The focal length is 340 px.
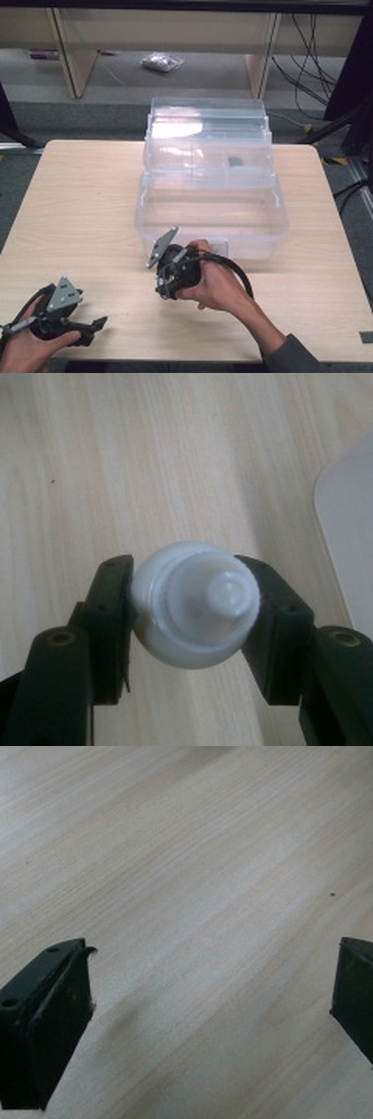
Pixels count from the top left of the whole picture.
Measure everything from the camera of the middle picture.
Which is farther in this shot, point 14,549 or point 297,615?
point 14,549

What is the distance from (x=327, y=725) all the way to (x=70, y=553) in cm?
12.8

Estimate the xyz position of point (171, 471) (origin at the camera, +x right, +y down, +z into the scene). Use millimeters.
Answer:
(-8, -45, 175)

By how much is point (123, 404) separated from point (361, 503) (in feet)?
0.44

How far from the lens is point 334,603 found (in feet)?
0.57

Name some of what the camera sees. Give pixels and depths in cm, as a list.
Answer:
- small white bottle (192, 605): 7.6 cm

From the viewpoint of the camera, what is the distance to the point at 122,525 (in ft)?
0.54

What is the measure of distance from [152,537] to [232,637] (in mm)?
96

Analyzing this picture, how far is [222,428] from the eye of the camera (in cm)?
18.3

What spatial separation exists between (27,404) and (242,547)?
13.6 cm

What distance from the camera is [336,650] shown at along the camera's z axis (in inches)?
2.71

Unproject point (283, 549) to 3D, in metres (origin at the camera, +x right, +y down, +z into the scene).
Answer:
(0.048, -0.005, 0.175)

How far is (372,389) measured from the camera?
0.655 feet

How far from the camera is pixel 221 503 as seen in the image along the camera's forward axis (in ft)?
0.57

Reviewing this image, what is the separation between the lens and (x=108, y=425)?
0.17m

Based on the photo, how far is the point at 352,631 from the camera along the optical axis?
7.6cm

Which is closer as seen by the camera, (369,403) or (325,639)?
(325,639)

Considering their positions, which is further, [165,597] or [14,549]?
[14,549]
